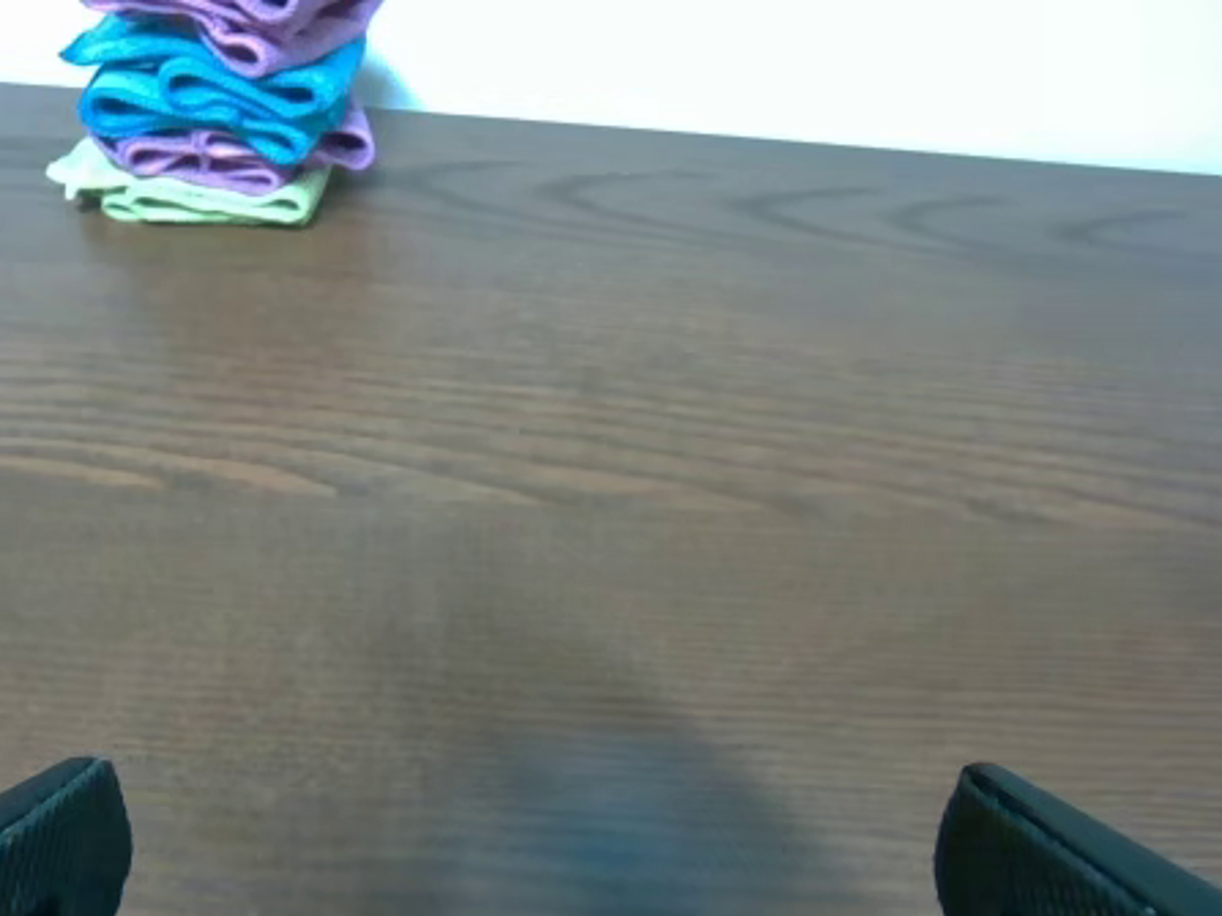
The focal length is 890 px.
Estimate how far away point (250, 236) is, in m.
0.438
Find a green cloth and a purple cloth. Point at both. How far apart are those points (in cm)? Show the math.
Green cloth: pixel (140, 200), depth ≈ 43.1 cm
Purple cloth: pixel (261, 45), depth ≈ 37.9 cm
Offset across the image ≈ 8.9 cm
Depth offset = 43.1 - 37.9 = 5.2 cm
Distance = sqrt(offset across the image^2 + depth offset^2) = sqrt(8.9^2 + 5.2^2) = 10.3 cm
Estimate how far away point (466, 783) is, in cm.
24.3
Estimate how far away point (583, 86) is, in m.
0.581
